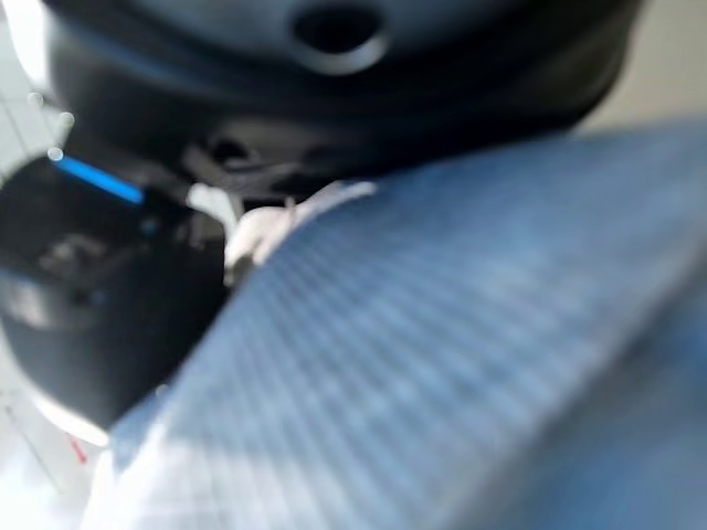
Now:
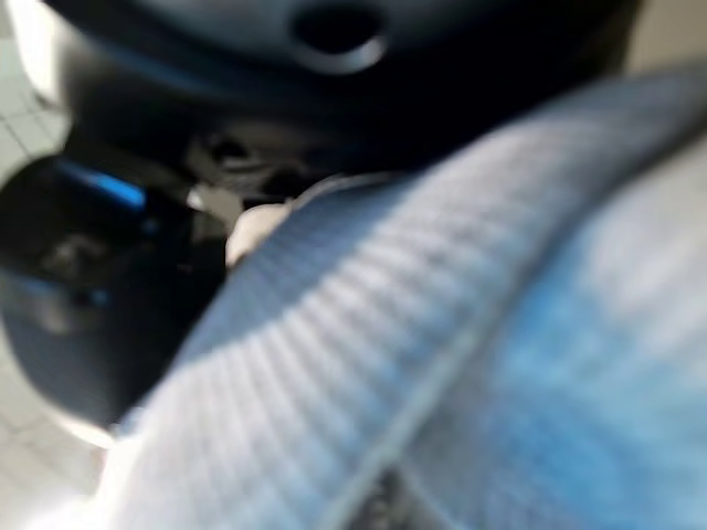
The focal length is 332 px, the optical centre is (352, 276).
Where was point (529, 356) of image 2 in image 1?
out of view
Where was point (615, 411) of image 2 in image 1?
out of view
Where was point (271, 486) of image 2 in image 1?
out of view
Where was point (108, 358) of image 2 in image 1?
on the gripper
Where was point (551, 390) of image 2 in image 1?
out of view
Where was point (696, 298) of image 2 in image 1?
out of view
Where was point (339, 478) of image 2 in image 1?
out of view
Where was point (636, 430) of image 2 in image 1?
out of view
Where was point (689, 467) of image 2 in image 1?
out of view
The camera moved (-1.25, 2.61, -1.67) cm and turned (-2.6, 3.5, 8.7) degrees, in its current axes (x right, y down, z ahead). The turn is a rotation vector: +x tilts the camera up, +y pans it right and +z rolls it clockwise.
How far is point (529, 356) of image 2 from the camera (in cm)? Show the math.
Same point in image 1: out of view, so can't triangulate
Depth ≈ 4.1 cm
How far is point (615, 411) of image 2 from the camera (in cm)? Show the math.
Same point in image 1: out of view, so can't triangulate
Depth ≈ 3.8 cm
